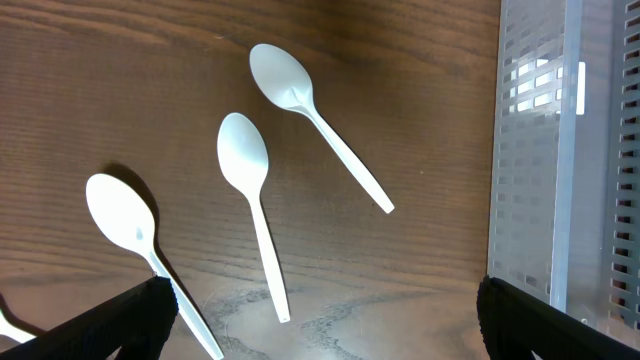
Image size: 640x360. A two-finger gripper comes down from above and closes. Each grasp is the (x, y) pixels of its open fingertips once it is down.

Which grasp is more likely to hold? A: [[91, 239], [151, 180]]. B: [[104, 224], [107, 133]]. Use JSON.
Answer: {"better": "A", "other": "finger_hits_object"}

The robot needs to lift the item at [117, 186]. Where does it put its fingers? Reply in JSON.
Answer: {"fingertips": [[93, 237], [163, 198]]}

